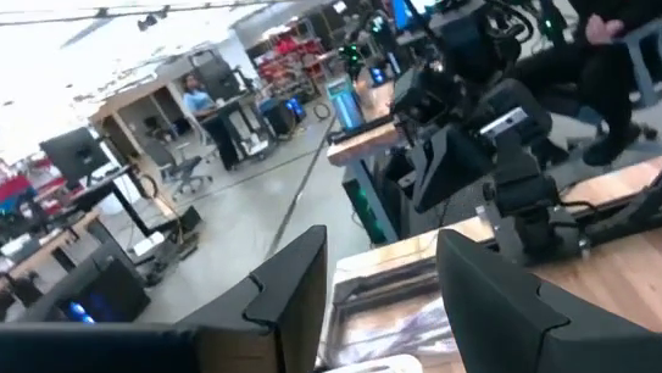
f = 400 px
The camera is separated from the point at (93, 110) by 5296 mm.
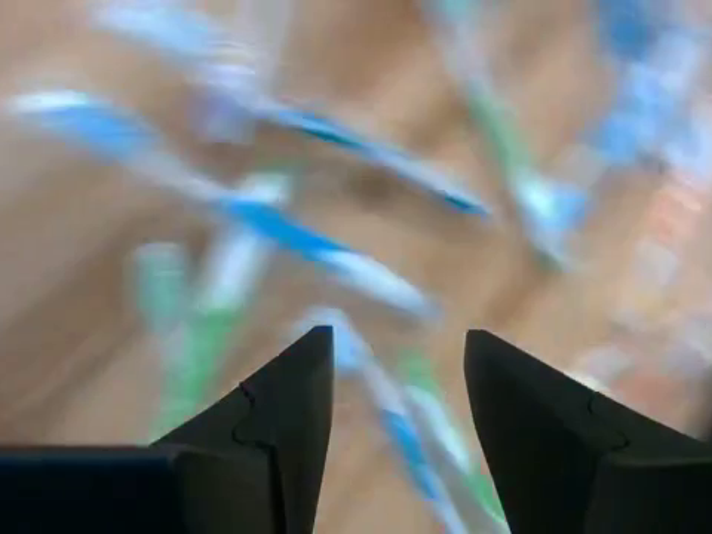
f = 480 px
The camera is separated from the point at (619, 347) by 327 mm.
